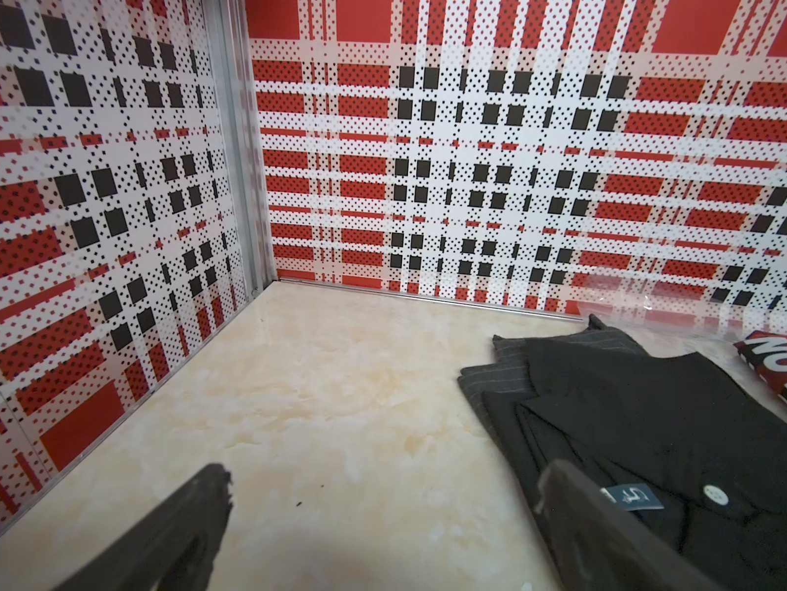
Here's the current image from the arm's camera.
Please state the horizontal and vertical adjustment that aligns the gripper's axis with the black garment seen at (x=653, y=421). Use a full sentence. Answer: Aligning the claw with the black garment seen at (x=653, y=421) in the gripper's frame takes 0.220 metres to the right and 0.121 metres down.
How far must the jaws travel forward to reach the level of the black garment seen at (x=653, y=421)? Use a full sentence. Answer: For the fingertips to be even with the black garment seen at (x=653, y=421), the arm must advance 0.133 metres.
